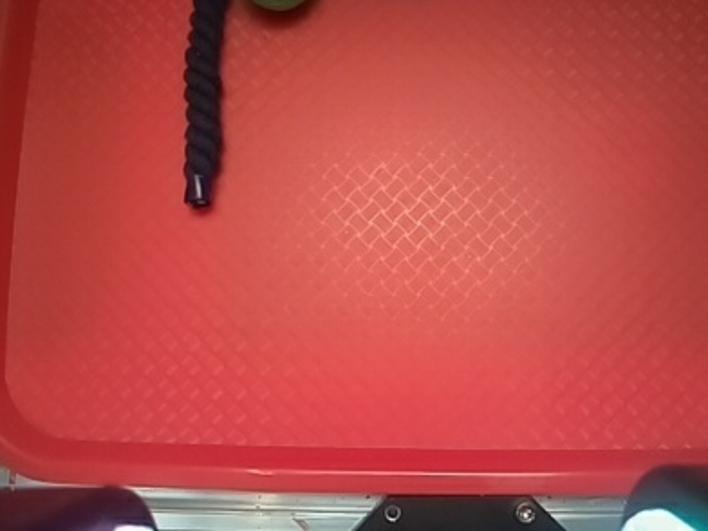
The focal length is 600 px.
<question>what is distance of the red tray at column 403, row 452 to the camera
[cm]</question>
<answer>28.5</answer>
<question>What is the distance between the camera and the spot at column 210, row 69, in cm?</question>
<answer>32.1</answer>
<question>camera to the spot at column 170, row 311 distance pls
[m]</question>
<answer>0.305</answer>
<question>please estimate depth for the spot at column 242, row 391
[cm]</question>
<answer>29.7</answer>
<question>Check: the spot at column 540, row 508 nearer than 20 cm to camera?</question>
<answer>no</answer>
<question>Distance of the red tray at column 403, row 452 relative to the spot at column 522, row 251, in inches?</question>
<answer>4.6</answer>
